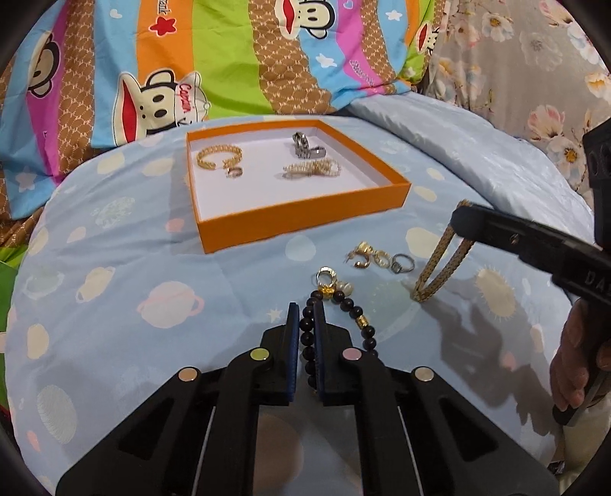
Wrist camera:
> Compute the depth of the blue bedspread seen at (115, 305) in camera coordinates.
Roughly 5.0 inches.
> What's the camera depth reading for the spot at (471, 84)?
Roughly 28.0 inches.
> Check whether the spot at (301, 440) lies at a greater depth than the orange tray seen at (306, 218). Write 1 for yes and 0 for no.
0
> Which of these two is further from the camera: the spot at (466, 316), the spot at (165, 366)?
The spot at (466, 316).
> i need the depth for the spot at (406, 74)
Roughly 29.7 inches.
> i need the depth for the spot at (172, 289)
Roughly 5.7 inches.
